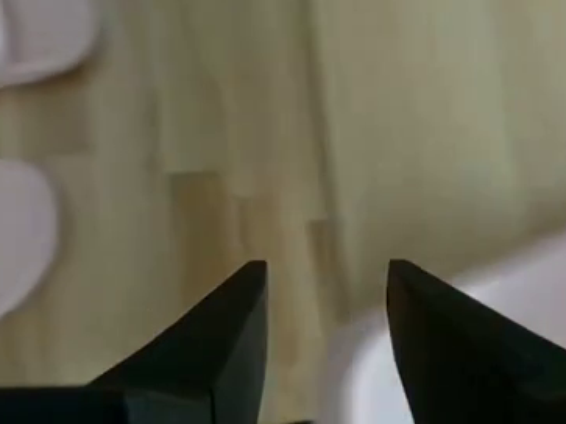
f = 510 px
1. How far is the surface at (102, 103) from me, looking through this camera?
The range from the camera to the surface at (102, 103) is 334 millimetres.
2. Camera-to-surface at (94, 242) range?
The z-distance from the camera to the surface at (94, 242) is 320 millimetres.
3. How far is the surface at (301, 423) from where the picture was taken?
The distance between the lens and the surface at (301, 423) is 335 millimetres.
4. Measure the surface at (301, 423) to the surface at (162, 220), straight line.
The surface at (301, 423) and the surface at (162, 220) sit about 161 millimetres from each other.
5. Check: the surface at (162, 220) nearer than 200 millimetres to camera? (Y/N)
N.
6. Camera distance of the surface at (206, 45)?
From the look of it, the surface at (206, 45) is 358 millimetres from the camera.
